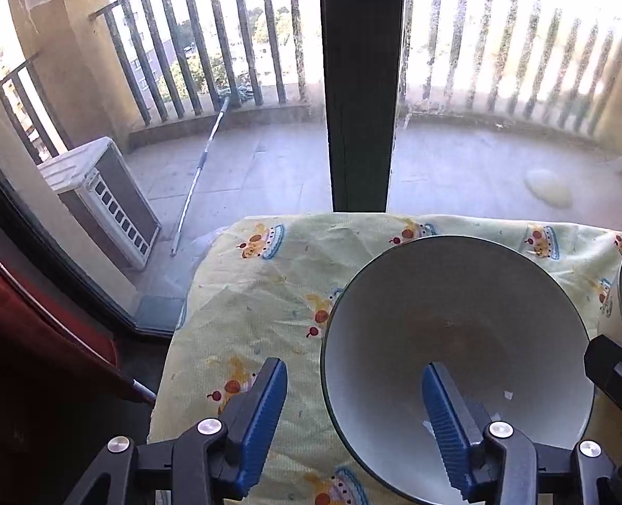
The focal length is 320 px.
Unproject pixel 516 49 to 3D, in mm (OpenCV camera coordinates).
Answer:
(241, -265, 281)

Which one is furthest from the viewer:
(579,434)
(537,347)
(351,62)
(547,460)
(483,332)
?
(351,62)

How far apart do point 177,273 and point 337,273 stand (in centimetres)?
108.6

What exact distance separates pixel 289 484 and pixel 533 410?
0.134 meters

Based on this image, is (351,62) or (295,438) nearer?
(295,438)

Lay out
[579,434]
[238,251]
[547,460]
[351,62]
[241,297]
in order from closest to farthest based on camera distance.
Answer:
1. [547,460]
2. [579,434]
3. [241,297]
4. [238,251]
5. [351,62]

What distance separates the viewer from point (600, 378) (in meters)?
0.075

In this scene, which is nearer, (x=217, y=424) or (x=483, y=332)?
(x=217, y=424)

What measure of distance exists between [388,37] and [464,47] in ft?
0.430

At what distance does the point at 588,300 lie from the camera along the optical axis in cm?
18.3

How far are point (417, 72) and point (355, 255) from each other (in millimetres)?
266

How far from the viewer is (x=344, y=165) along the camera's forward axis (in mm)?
369

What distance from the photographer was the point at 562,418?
9.5cm

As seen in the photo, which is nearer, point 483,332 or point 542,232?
point 483,332

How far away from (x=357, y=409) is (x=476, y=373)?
71 millimetres

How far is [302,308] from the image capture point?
20.8 cm

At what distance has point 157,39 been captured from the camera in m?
1.400

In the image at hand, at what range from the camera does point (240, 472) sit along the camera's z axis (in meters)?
0.063

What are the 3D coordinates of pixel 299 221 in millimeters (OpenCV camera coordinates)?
(-9, -24, 252)

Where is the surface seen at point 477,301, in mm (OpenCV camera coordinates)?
(86, 24, 149)

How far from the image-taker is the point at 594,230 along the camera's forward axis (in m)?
0.224

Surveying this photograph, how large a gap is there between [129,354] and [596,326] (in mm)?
1203

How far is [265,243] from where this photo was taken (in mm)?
239
